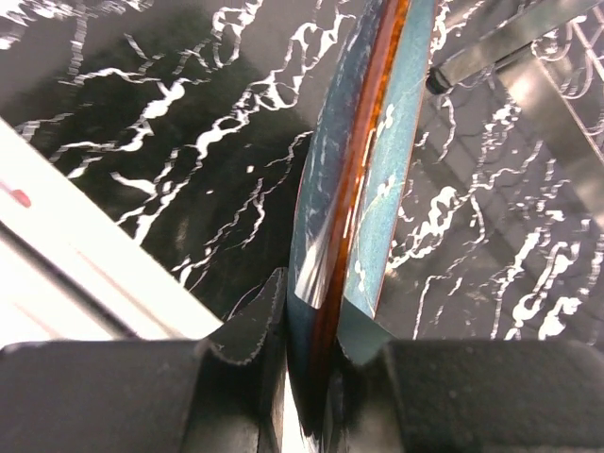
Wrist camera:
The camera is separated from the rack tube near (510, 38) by 9.8 inches.
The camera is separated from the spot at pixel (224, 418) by 1.9 inches.
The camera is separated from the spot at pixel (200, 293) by 8.6 inches.
